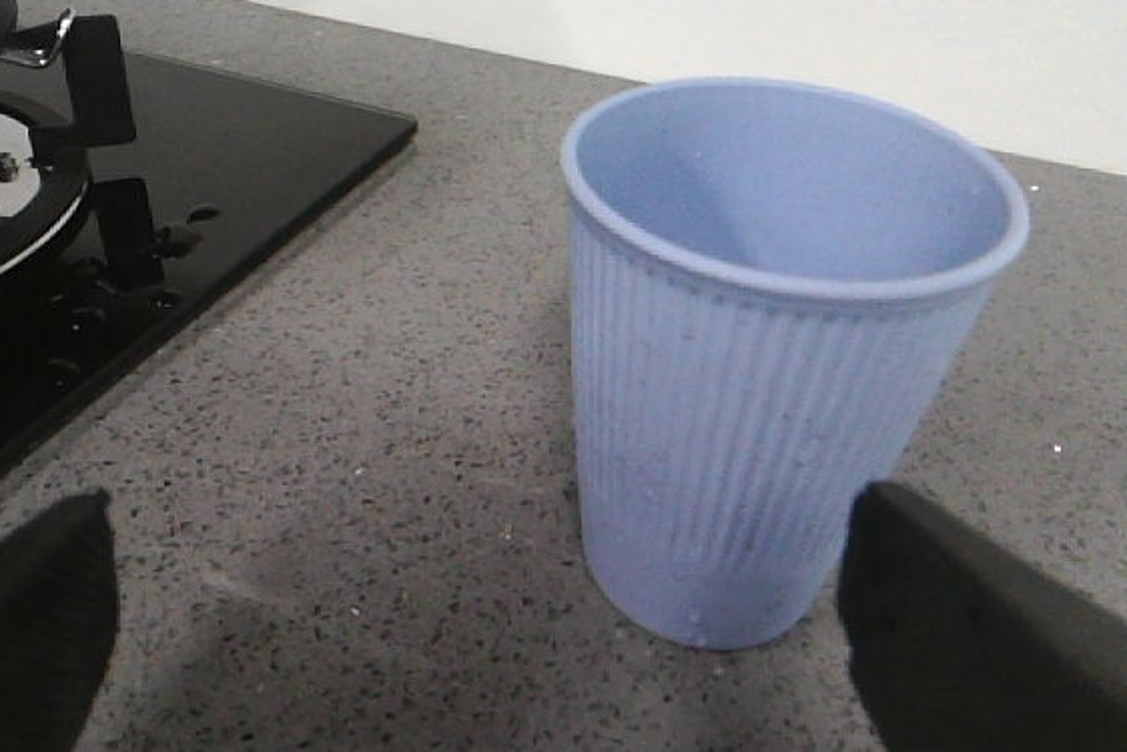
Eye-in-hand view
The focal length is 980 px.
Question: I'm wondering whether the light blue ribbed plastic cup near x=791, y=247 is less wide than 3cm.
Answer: no

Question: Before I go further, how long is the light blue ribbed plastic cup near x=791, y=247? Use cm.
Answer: About 11.6cm, I think.

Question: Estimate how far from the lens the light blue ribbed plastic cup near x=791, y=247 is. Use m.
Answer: I'd estimate 0.224m.

